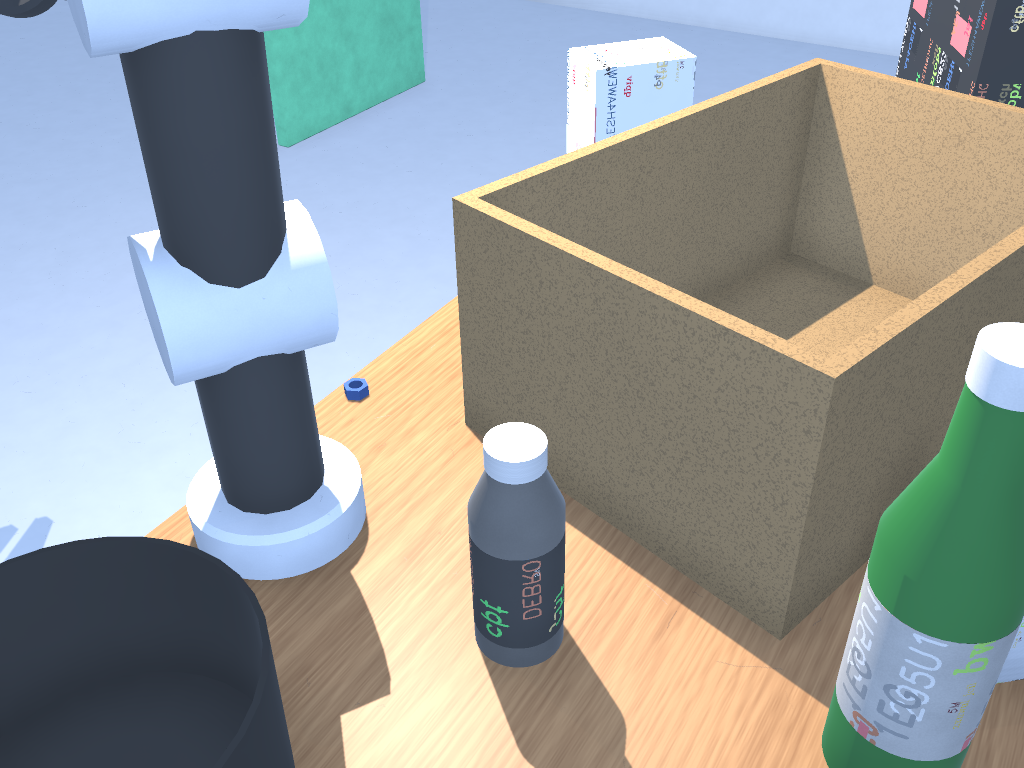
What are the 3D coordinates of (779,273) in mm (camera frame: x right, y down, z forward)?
(229, -95, 840)

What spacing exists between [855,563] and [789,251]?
38.8 cm

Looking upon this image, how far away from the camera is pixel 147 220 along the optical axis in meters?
2.536

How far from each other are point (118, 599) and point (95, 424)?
1.469 meters

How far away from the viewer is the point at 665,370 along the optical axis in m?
0.502

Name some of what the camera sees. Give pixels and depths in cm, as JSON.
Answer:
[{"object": "nut", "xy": [356, 389], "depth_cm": 70.2}]

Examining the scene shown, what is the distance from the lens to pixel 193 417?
72.29 inches

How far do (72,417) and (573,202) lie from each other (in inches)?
58.78

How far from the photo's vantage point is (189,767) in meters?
0.461

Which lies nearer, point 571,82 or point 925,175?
point 925,175

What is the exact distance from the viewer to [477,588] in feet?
1.612

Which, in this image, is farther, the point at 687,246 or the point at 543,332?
the point at 687,246

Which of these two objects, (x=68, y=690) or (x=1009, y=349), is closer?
(x=1009, y=349)

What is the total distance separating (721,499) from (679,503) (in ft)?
0.108

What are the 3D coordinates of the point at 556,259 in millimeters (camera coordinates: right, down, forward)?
(24, -68, 532)

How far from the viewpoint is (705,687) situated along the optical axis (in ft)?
1.631

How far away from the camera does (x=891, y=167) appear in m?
0.766

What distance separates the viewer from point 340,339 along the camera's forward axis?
204.9cm
